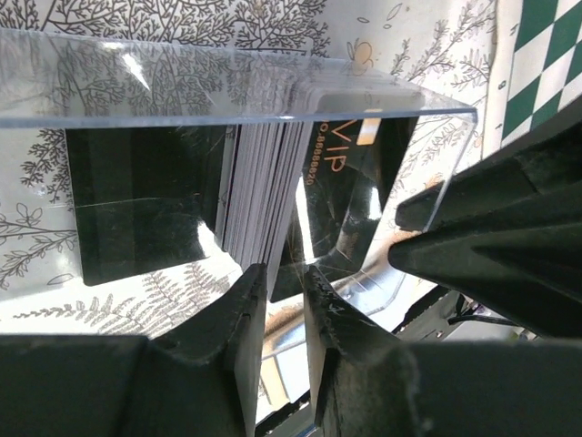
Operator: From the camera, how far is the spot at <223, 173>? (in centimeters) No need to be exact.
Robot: Approx. 16 cm
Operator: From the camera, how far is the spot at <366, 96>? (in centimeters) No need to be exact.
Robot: Approx. 12 cm
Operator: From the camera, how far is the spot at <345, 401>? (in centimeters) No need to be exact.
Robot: Approx. 6 cm
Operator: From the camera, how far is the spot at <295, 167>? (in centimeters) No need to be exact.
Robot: Approx. 13 cm
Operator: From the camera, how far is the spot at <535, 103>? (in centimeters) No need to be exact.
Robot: Approx. 30 cm
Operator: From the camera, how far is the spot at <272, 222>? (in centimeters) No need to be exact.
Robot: Approx. 15 cm
